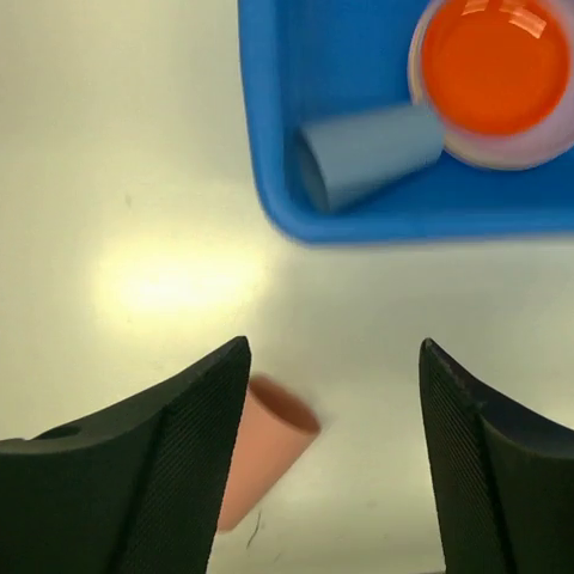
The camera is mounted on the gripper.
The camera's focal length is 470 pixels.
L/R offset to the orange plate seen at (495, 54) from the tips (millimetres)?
right: 151 millimeters
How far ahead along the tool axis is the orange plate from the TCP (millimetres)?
408 millimeters
